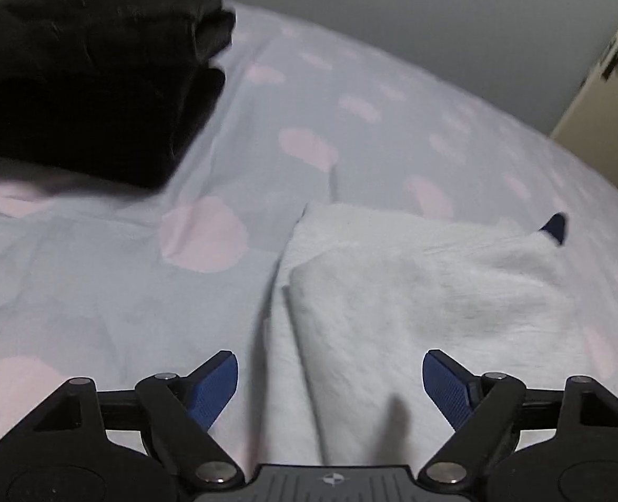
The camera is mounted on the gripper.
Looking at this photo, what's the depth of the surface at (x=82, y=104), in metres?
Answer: 0.218
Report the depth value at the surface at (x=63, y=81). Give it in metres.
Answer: 0.202
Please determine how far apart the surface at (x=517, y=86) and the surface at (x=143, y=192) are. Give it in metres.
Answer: 1.955
